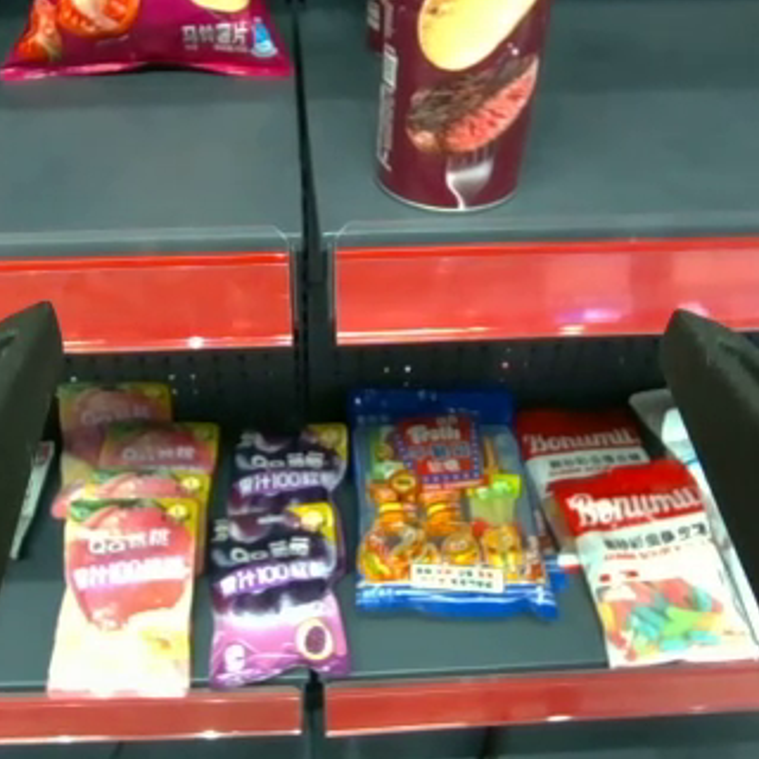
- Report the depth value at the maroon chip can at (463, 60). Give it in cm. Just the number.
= 29.8
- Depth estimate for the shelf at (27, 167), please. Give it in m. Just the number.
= 0.378
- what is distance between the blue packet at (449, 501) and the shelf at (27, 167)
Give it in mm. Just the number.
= 449
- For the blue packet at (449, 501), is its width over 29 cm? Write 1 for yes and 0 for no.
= 0
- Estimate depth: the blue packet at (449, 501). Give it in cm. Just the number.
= 67.7
